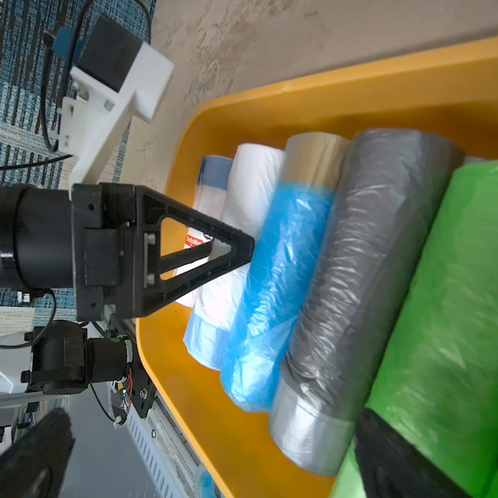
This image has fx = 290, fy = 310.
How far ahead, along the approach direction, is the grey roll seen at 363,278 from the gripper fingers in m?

around 0.049 metres

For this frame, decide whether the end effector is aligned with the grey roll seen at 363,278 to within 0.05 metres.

no

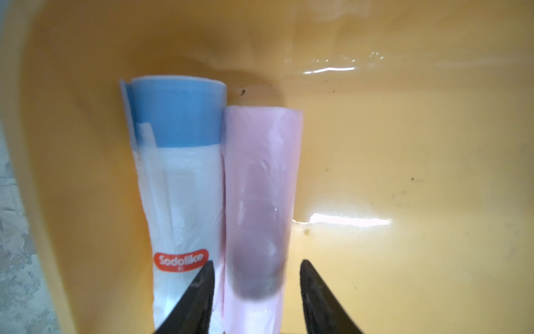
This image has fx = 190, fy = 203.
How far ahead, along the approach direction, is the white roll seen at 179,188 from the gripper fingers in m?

around 0.013 metres

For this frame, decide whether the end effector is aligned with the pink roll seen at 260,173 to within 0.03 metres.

no

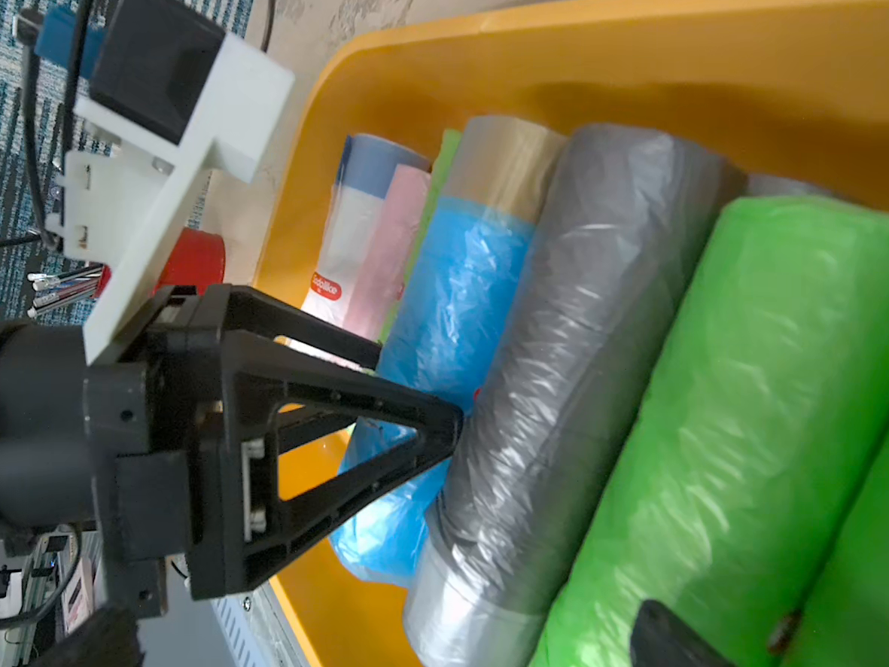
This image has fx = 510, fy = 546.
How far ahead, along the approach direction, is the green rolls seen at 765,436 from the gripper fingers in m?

around 0.017 metres

